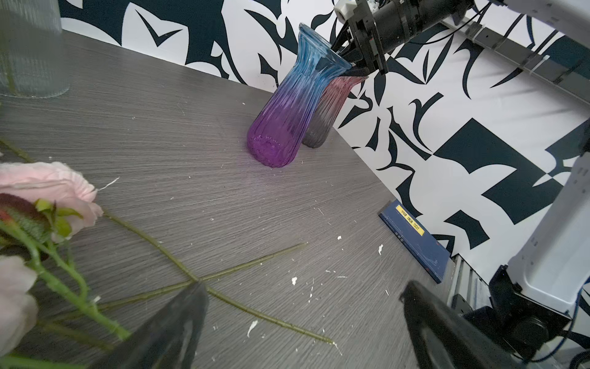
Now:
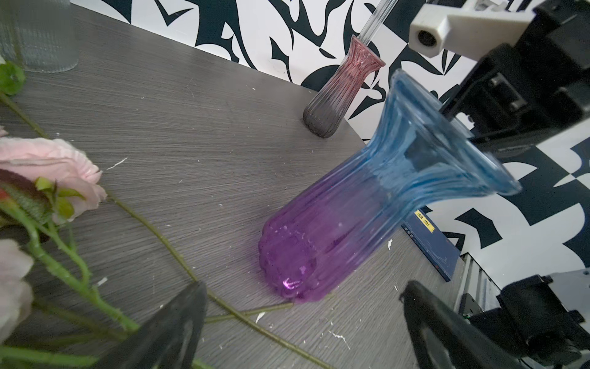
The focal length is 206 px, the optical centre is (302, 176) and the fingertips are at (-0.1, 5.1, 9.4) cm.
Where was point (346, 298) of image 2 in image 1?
[337, 305]
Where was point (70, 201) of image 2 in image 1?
[67, 220]
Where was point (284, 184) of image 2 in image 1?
[275, 196]
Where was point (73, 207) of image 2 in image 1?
[71, 225]
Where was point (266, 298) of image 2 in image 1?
[258, 308]
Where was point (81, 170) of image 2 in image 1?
[78, 190]
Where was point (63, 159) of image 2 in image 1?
[61, 181]
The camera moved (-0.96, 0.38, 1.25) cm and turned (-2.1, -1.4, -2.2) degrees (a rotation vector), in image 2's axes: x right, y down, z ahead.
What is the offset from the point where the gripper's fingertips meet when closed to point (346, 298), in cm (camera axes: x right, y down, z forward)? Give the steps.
Same point in image 1: (337, 305)
Lens distortion: small
Without the rotation = (337, 305) rotated by (2.1, 1.4, 2.2) degrees = (337, 297)
Shift in x = 337 - 346 = -9 px, too small to triangulate
Depth: about 27.9 cm
Right of the camera: about 5.9 cm
Down from the camera: about 15.4 cm
Offset = (right, down, depth) - fingertips = (5.9, 15.4, 27.9) - (-0.1, 5.1, 9.4) = (6.0, 10.3, 18.5) cm
Would closing now pinch that exact spot? no
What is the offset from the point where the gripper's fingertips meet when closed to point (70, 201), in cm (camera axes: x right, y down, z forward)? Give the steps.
Same point in image 1: (67, 220)
Lens distortion: small
Without the rotation = (67, 220) rotated by (2.1, 1.4, 2.2) degrees = (78, 202)
Shift in x = 78 - 70 = 8 px, too small to triangulate
Depth: about 15.6 cm
Right of the camera = (x - centre x) * depth / focal length = (70 - 302) * 15.6 / 206 = -17.6 cm
Down from the camera = (y - centre y) * depth / focal length = (201 - 176) * 15.6 / 206 = 1.9 cm
Offset = (right, down, depth) - fingertips = (-17.6, 1.9, 15.6) - (-0.1, 5.1, 9.4) = (-17.5, -3.2, 6.2) cm
Would closing now pinch that exact spot? no
